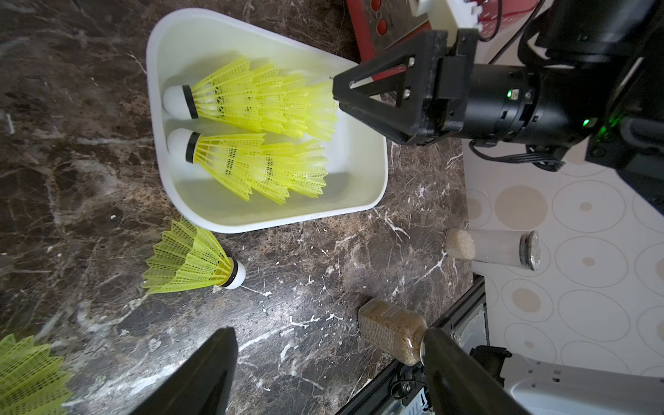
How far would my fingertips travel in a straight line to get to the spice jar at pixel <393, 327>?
24.8 centimetres

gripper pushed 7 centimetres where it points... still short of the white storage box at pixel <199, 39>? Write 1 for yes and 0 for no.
1

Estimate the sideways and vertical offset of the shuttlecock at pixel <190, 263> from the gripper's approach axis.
left by 10.4 centimetres / down by 2.6 centimetres

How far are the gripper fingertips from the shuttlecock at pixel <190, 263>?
13.2 centimetres

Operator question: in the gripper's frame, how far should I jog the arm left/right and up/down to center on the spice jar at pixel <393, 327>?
right by 8.5 centimetres / down by 18.3 centimetres

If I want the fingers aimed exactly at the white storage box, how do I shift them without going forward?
left by 10.7 centimetres / up by 11.7 centimetres

